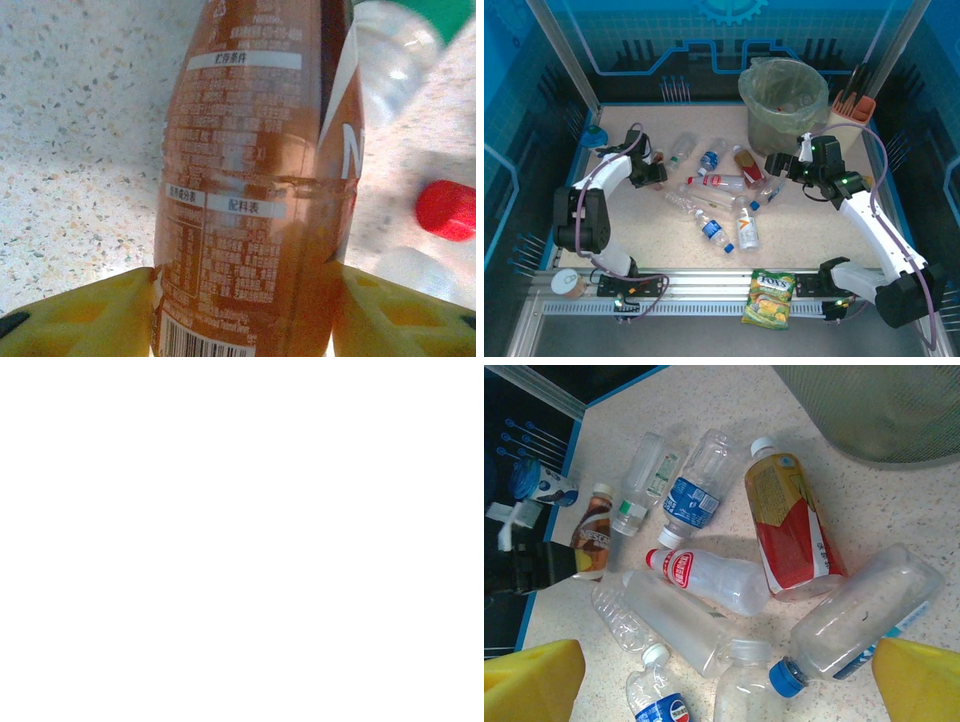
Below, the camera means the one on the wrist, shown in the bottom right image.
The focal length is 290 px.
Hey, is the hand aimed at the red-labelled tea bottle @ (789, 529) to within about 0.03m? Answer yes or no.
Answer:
no
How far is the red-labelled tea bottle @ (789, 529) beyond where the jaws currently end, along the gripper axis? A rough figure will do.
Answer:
approximately 7in
